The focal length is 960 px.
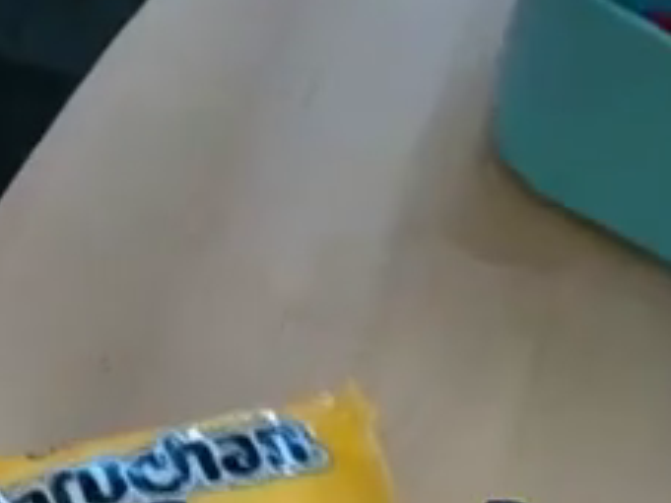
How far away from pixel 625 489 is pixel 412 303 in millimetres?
71

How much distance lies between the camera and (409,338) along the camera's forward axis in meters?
0.25

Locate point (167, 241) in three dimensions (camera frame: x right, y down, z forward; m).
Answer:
(-0.045, -0.002, 0.254)

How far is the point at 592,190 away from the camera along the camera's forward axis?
258 mm

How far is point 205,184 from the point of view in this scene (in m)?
0.27

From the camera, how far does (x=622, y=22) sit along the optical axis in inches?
8.25

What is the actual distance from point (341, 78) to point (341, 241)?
0.184ft

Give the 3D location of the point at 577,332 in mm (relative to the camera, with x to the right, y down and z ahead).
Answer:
(64, 22, 263)

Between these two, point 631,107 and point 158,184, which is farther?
point 158,184

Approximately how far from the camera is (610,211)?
0.26 metres

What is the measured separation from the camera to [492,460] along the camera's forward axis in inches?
9.43

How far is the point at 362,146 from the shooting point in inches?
11.10

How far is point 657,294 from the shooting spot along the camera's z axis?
27.4 centimetres

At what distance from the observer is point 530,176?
0.887ft

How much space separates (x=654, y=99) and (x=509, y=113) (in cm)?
5.1

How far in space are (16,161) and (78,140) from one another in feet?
0.35

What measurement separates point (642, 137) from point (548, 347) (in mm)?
60

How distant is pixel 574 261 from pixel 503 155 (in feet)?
0.12

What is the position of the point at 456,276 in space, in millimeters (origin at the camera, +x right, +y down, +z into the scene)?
(32, 7, 265)
